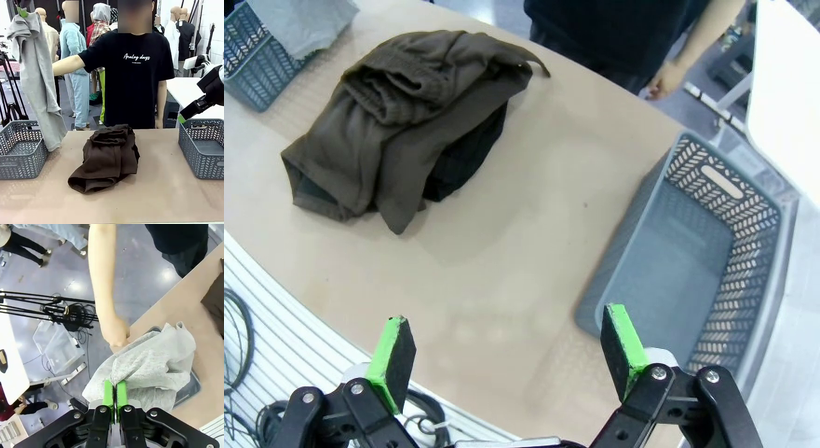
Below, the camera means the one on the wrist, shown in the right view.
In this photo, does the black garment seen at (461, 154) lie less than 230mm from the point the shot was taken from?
No
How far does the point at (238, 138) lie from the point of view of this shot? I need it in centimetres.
Approx. 46.3cm
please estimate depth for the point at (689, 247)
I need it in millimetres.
Approx. 504mm
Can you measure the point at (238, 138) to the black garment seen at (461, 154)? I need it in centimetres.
Approx. 46.4cm
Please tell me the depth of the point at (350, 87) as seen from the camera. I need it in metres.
Approx. 0.366m
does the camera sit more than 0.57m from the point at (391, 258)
No
